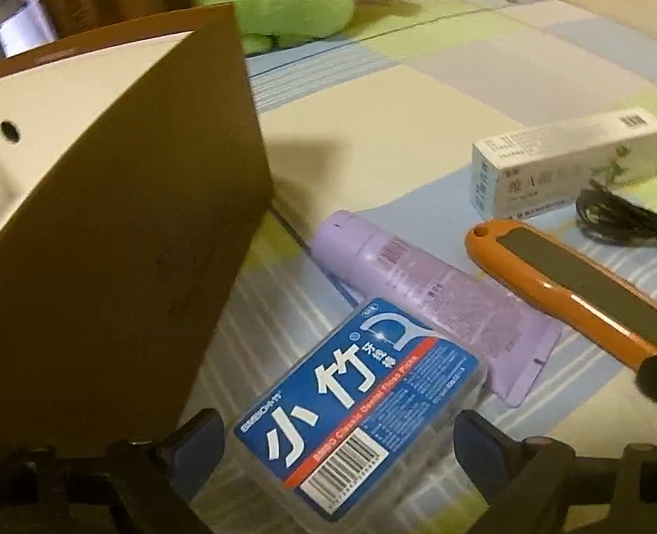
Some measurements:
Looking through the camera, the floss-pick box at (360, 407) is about 0.145 meters away.
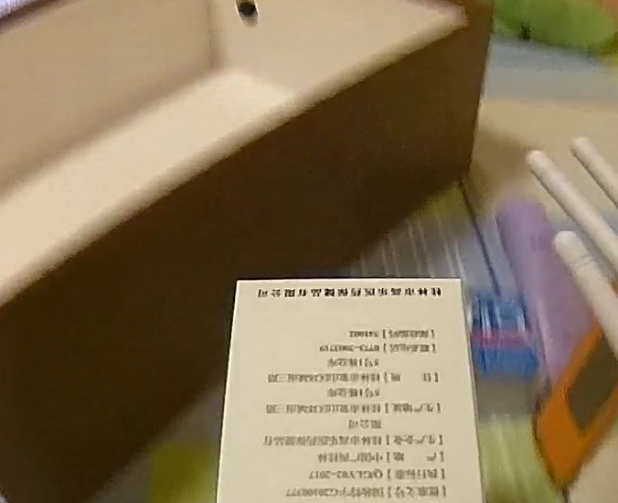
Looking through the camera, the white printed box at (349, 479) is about 0.135 meters away.
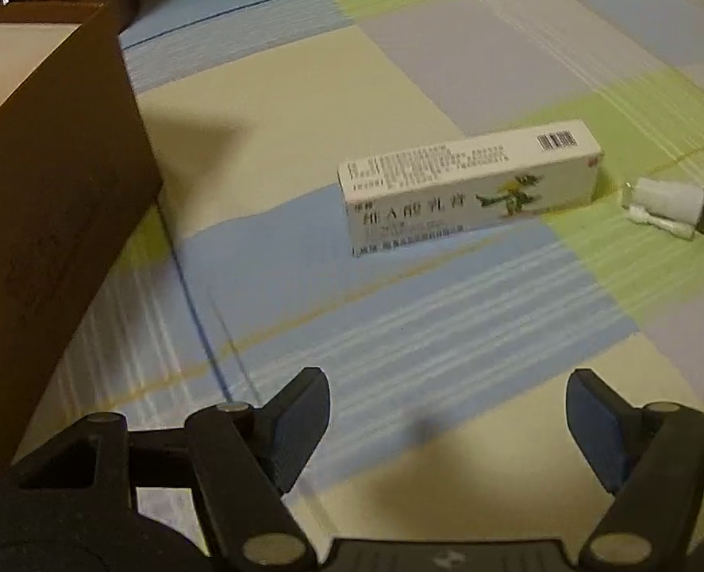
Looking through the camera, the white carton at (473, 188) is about 0.260 meters away.
